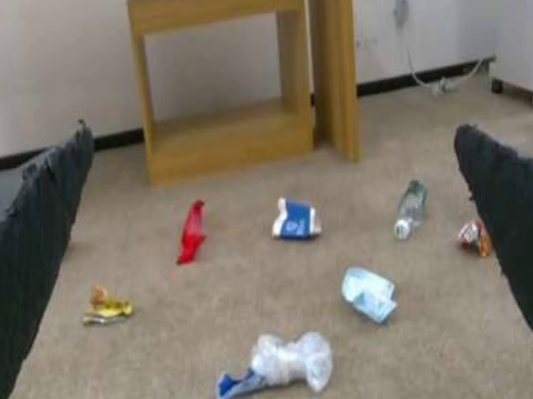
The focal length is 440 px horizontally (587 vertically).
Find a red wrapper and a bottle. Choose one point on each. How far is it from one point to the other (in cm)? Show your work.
Red wrapper: at (192, 232), depth ≈ 112.9 cm
Bottle: at (409, 210), depth ≈ 105.1 cm
Gap in the image plane ≈ 53.1 cm
Depth gap = 112.9 - 105.1 = 7.8 cm
Straight-line distance = sqrt(gap in the image plane^2 + depth gap^2) = sqrt(53.1^2 + 7.8^2) = 53.7 cm
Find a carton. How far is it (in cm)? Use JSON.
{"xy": [297, 218], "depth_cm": 108.4}
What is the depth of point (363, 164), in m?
1.407
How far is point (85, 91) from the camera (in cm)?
186.4
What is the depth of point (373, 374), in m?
0.712
